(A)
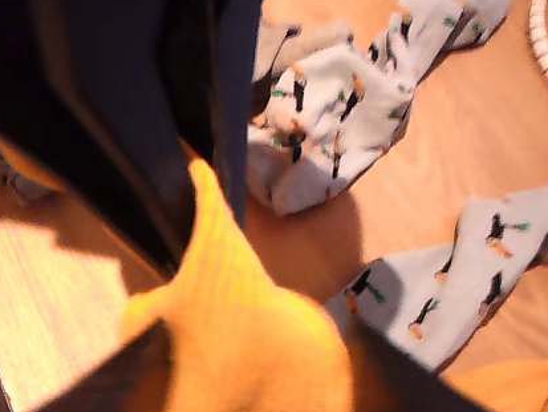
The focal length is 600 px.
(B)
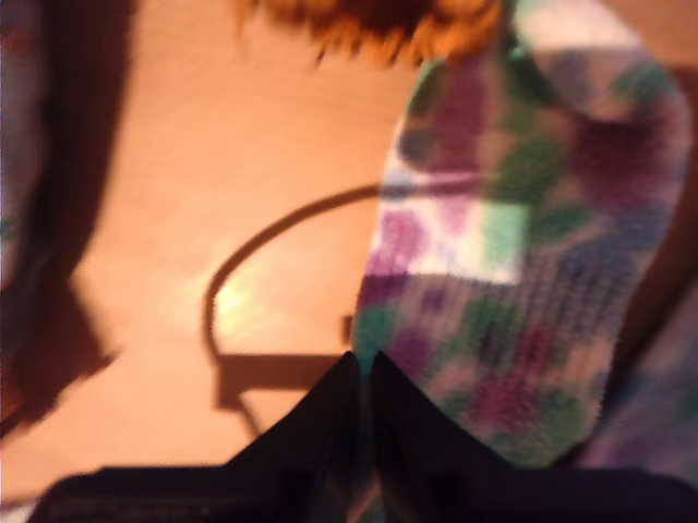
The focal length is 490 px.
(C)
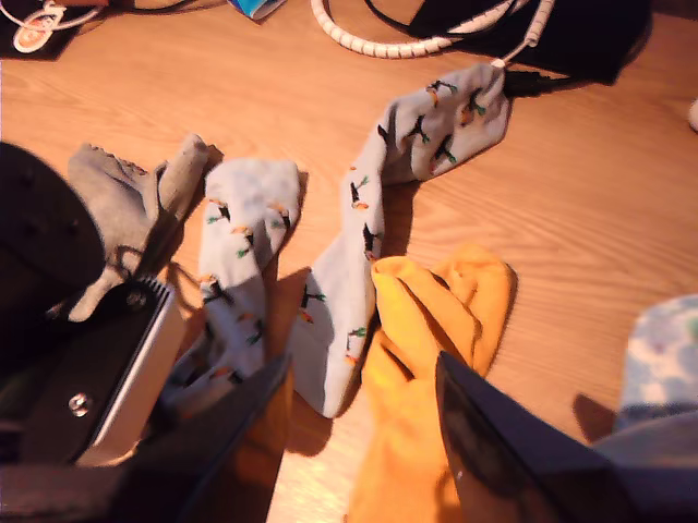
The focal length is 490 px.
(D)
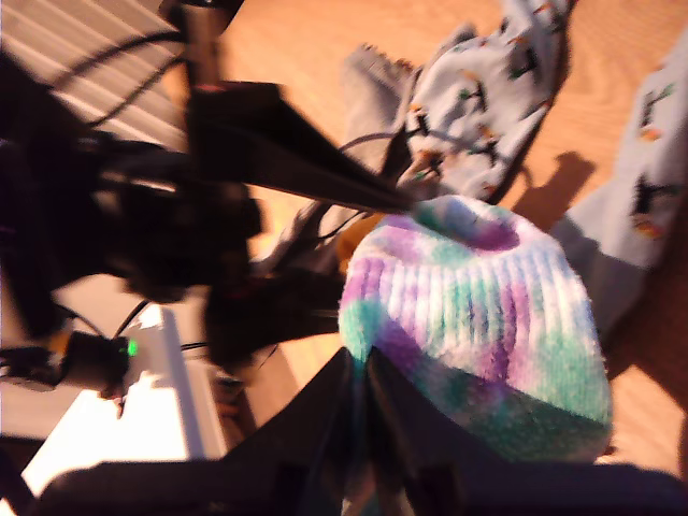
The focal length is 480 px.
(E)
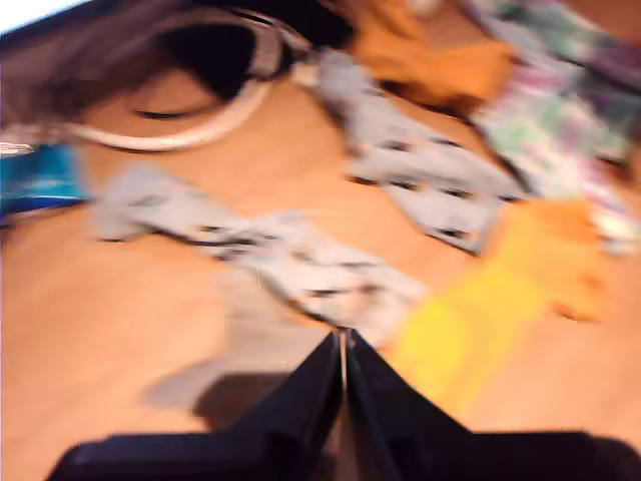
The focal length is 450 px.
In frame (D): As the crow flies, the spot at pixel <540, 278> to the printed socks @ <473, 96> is 7.7 in.
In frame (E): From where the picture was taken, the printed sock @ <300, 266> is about 12.3 in away.
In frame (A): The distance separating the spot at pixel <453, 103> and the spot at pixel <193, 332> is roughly 13.9 in.
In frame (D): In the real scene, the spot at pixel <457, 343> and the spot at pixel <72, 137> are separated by 7.1 in, point to point.
